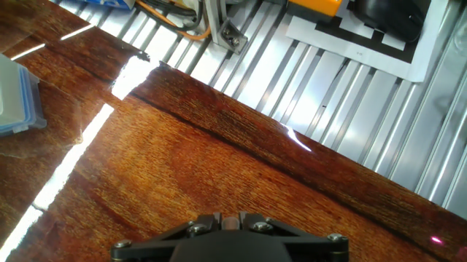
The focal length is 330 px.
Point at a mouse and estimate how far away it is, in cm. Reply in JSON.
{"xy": [396, 17], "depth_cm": 47.8}
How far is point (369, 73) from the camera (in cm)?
49.0
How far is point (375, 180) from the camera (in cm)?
45.4
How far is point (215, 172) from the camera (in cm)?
46.1
